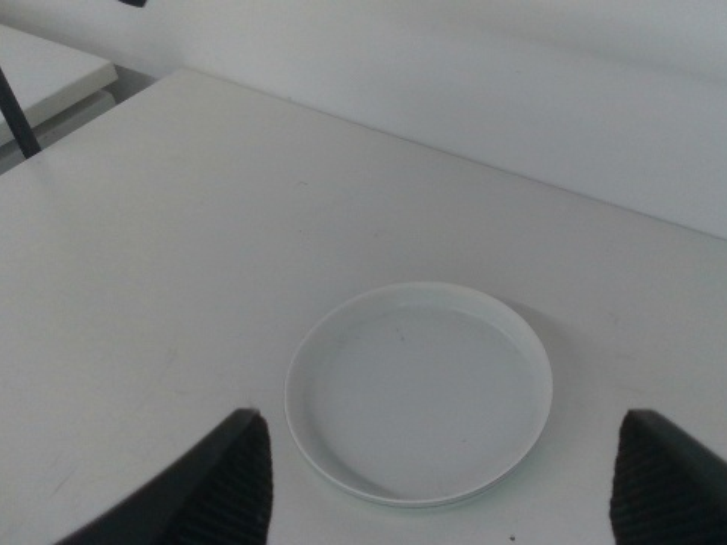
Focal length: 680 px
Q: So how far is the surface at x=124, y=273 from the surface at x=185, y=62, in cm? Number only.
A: 37.8
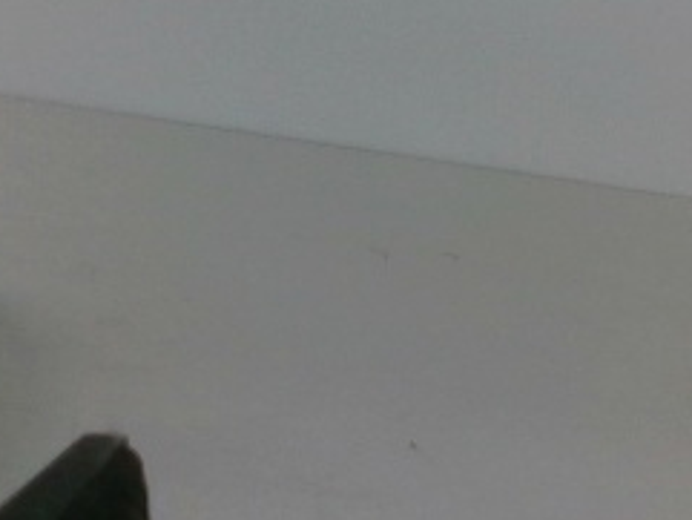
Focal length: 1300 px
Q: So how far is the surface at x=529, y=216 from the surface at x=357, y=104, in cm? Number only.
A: 11.0
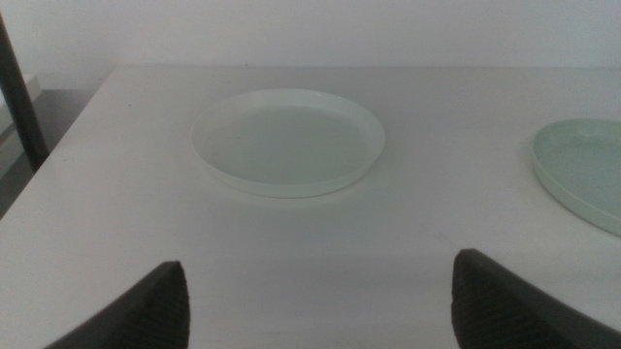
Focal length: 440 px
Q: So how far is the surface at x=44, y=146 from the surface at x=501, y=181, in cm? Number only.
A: 41.6
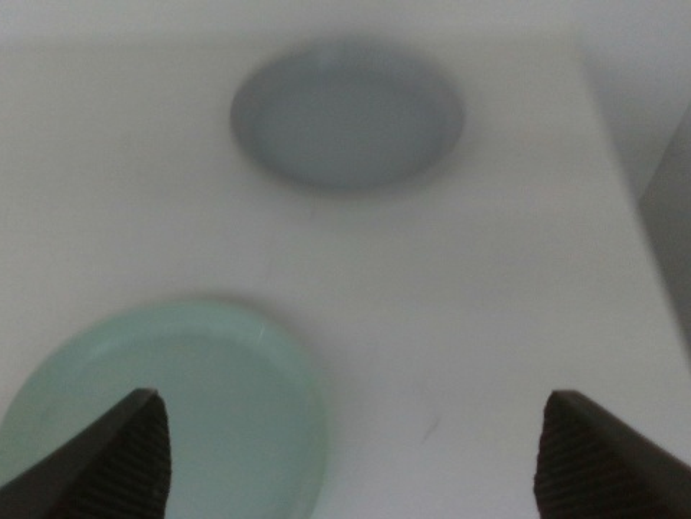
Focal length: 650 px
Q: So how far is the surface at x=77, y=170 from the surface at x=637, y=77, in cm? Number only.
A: 54.6
